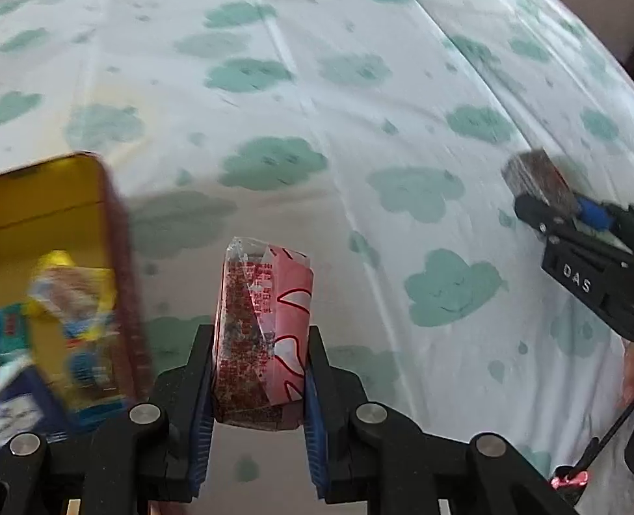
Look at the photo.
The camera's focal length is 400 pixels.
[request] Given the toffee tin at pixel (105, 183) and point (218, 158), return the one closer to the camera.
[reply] the toffee tin at pixel (105, 183)
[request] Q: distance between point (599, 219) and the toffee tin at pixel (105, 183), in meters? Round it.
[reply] 0.32 m
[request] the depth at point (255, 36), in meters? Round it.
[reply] 0.31 m
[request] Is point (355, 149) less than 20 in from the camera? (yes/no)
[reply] yes
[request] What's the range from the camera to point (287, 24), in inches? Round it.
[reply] 13 in
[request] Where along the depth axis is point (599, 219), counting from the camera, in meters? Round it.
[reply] 0.24 m
